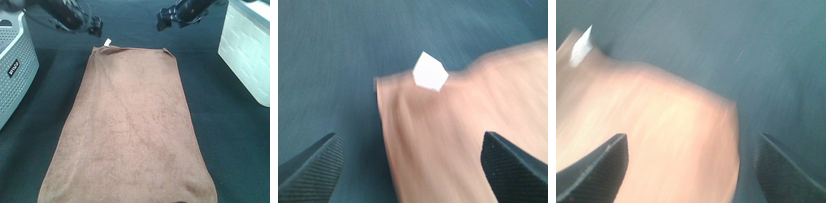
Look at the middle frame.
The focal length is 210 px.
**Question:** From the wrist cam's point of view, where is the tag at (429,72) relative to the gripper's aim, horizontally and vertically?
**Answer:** 25 mm to the right, 1 mm up

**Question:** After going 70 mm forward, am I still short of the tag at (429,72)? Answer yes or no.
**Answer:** yes

